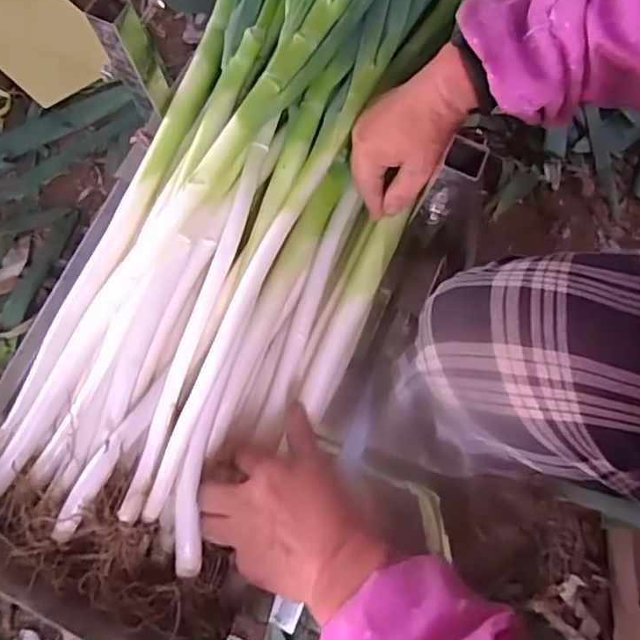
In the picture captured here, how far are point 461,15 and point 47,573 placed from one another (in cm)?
47.1

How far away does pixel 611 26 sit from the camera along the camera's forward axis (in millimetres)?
332

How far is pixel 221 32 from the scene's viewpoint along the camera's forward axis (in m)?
0.51

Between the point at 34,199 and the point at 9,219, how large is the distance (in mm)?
42

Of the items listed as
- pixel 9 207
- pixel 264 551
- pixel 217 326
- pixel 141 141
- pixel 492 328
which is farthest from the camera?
pixel 9 207

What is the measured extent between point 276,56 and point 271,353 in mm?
263

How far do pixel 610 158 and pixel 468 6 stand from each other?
563mm

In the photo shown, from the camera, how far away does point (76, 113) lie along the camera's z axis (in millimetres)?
808

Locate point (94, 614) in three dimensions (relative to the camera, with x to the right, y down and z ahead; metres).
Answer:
(-0.149, 0.181, 0.450)

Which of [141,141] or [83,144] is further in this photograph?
[83,144]

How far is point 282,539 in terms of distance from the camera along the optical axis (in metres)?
0.44

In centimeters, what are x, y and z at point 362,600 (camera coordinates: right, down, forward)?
(2.3, 14.3, 37.4)

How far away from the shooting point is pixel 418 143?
0.42m

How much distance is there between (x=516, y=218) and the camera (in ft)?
2.67

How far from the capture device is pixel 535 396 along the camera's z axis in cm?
31.1

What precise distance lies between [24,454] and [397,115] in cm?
38.2

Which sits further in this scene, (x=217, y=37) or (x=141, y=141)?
(x=141, y=141)

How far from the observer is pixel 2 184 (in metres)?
0.80

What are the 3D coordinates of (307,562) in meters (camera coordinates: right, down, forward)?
(-0.009, 0.144, 0.432)

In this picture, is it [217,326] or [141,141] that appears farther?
[141,141]

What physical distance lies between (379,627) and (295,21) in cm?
42.5

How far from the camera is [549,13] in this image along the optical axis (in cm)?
34.3

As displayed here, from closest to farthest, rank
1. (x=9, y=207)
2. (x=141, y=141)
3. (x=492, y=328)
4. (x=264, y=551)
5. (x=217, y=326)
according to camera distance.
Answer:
(x=492, y=328), (x=264, y=551), (x=217, y=326), (x=141, y=141), (x=9, y=207)
